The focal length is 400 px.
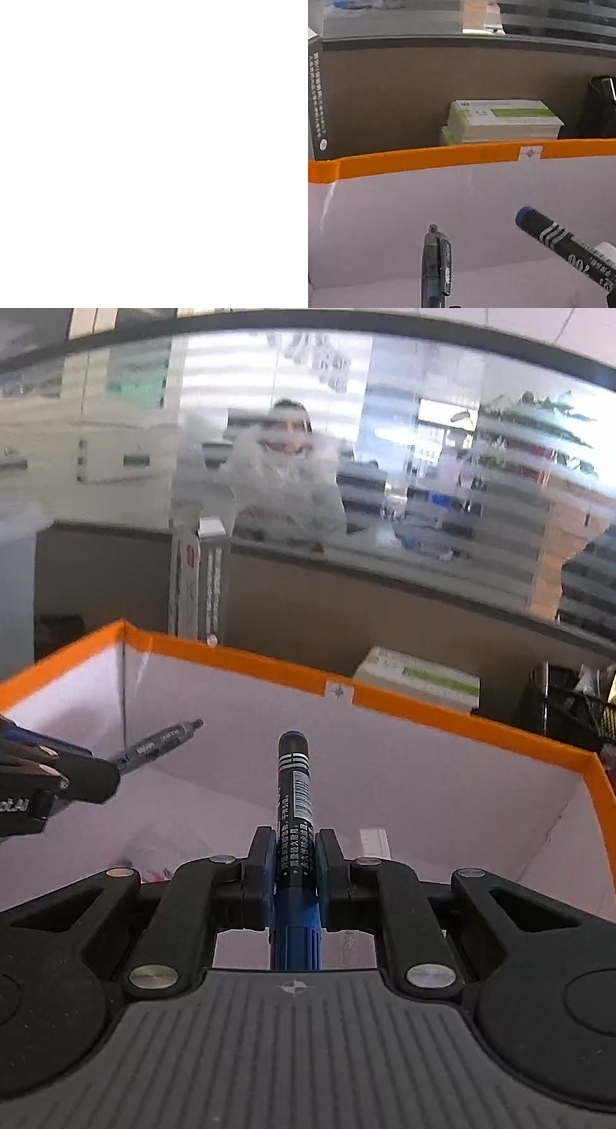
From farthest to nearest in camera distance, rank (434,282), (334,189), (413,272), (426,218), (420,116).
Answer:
(420,116), (413,272), (426,218), (334,189), (434,282)

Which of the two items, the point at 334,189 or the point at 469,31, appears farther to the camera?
the point at 469,31

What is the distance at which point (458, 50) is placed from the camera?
0.364 m

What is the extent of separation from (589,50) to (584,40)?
11mm

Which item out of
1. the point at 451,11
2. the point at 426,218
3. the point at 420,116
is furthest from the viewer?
the point at 420,116

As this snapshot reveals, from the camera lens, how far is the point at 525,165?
0.816 feet

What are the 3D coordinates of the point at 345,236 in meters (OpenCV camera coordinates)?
(-0.071, 0.049, 0.235)

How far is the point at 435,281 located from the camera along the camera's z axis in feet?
0.441

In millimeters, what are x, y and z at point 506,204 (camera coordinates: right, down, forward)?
(29, 32, 259)

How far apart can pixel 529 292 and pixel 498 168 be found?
3.77 inches

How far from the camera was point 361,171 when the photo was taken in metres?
0.216

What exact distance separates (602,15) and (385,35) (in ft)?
0.718

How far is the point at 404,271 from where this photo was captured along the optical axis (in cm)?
26.5

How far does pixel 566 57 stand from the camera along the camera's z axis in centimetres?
39.2

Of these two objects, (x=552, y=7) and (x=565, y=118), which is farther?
(x=565, y=118)

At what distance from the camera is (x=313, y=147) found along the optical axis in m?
0.297

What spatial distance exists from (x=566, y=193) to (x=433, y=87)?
167 millimetres

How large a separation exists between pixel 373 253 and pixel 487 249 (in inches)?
3.14

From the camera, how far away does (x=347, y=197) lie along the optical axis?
221 mm

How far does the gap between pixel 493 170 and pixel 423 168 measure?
0.144ft

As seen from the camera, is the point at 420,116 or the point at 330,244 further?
the point at 420,116

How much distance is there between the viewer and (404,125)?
0.384 meters

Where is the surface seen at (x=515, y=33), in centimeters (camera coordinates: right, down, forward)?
(5.2, -11.7, 37.7)
